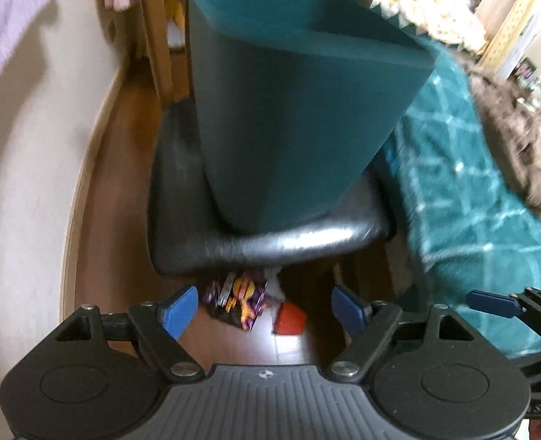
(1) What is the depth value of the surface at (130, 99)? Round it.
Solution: 41 inches
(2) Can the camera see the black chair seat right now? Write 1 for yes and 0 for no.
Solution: 1
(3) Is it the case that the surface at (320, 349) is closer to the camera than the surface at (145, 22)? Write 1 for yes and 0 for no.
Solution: 0
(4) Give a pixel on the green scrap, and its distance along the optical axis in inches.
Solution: no green scrap visible
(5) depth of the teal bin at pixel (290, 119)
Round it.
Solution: 7 inches
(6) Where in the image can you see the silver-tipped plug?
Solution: not in the image
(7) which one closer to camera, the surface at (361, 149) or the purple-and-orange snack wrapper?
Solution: the surface at (361, 149)
